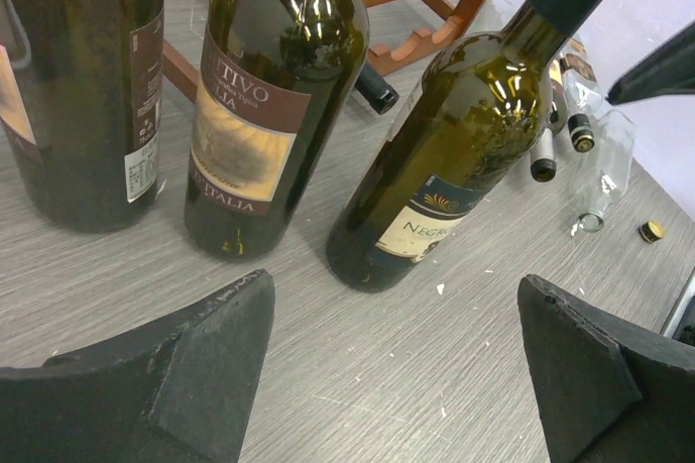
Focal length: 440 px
Operator: Relative to the hand, does the wine bottle at (68, 39) fall on the left or right?
Robot: left
Operator: How far ahead of the fingertips, in the direction they point, is the wine bottle at (68, 39)?
Robot: 9.0 cm
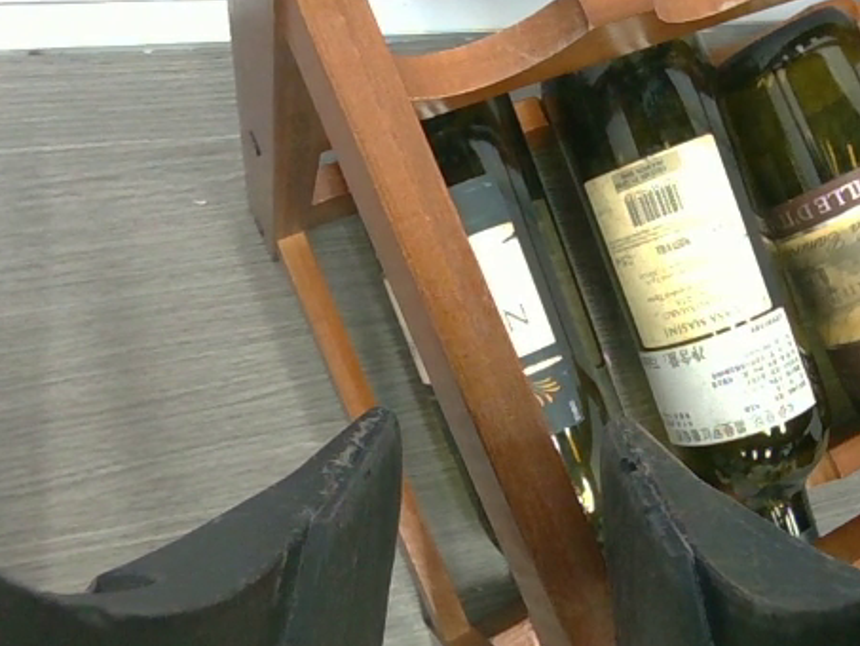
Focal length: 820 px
Operator: Relative to the hand, does the bottle at (631, 111) fall on the left or right?
Robot: right
Operator: How far ahead of the fingertips, in the direction they point, is the bottle at (631, 111)?
Robot: 20.3 cm
